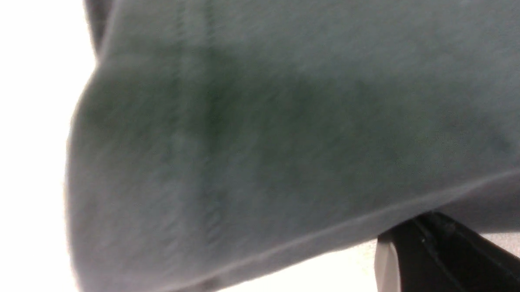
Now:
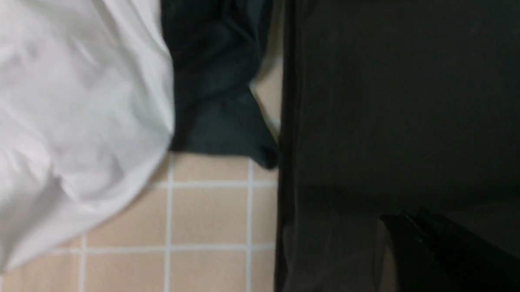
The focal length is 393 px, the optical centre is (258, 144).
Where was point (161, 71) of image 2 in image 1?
out of view
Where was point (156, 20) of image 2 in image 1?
out of view
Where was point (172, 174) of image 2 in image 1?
out of view
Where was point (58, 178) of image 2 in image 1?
out of view
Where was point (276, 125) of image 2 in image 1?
out of view
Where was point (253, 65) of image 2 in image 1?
out of view
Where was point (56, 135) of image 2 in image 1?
out of view
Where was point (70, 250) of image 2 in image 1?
out of view
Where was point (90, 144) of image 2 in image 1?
out of view
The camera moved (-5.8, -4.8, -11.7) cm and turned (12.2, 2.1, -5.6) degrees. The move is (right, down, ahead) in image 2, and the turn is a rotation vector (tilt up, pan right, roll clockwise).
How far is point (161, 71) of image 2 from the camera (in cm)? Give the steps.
Same point in image 1: out of view, so can't triangulate
Estimated depth ≈ 19.4 cm
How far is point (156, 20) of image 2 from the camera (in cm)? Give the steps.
Same point in image 1: out of view, so can't triangulate
Estimated depth ≈ 18.4 cm
